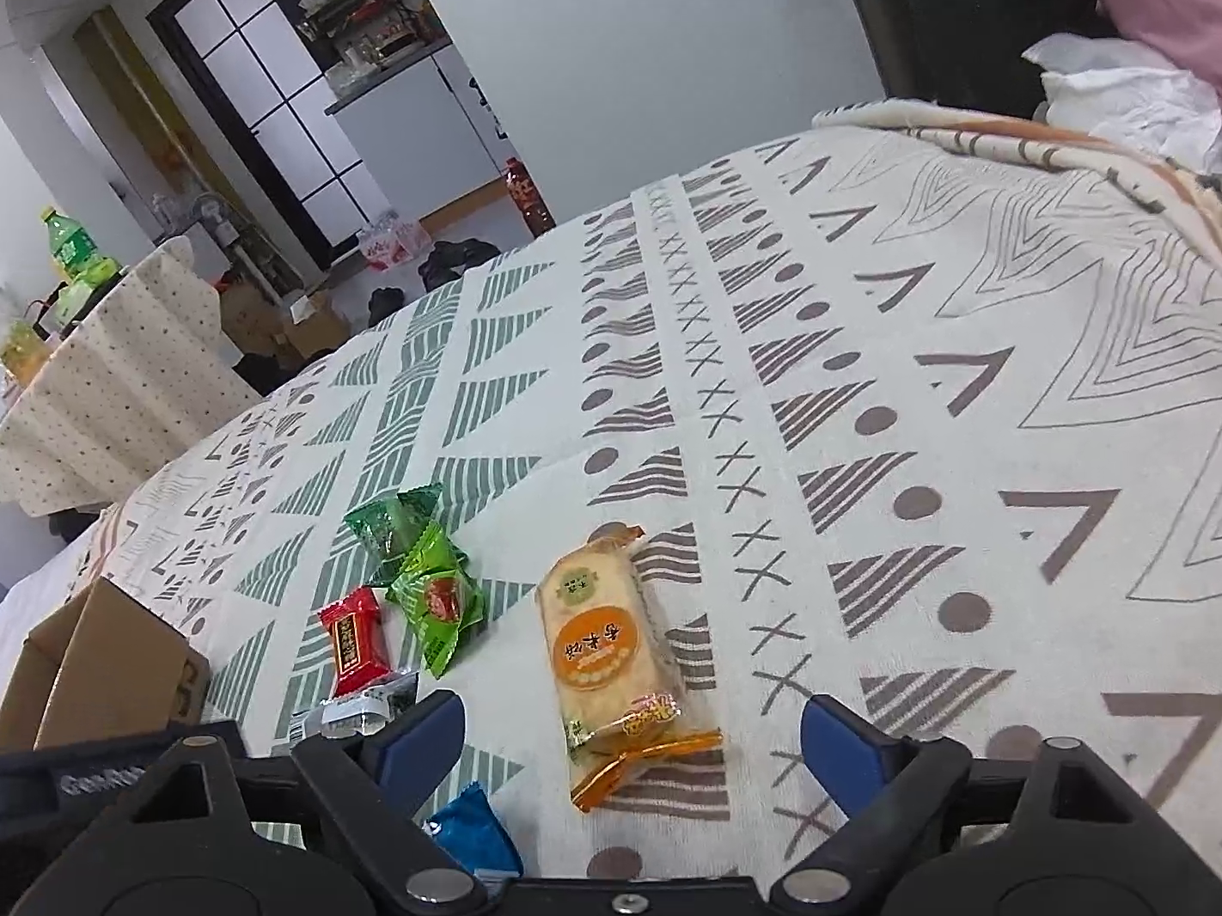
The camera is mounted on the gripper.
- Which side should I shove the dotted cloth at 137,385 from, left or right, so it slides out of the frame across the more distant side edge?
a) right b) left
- b) left
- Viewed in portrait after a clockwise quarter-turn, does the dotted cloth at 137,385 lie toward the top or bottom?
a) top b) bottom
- a) top
